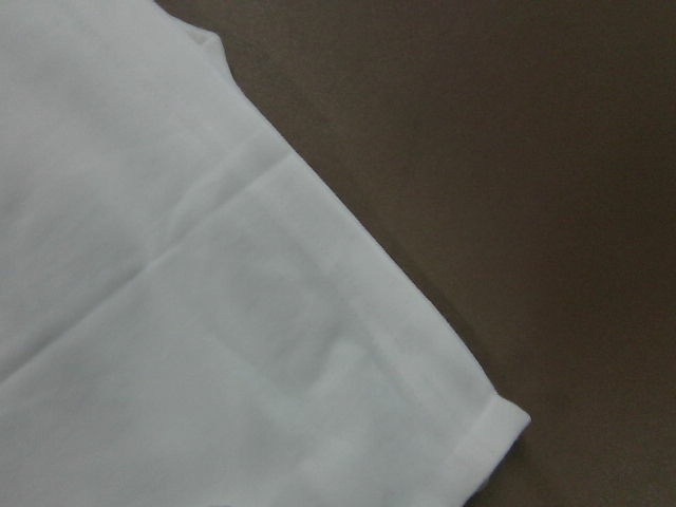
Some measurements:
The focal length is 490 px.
estimated depth of the point at column 127, row 94 (inches) ... 7
depth reading for the point at column 353, row 21 (inches) ... 7
range to the point at column 635, row 301 (inches) ... 7
depth at the point at column 45, row 70 (inches) ... 7
depth at the point at column 507, row 351 (inches) ... 7
the point at column 596, row 299 camera range (inches) ... 7
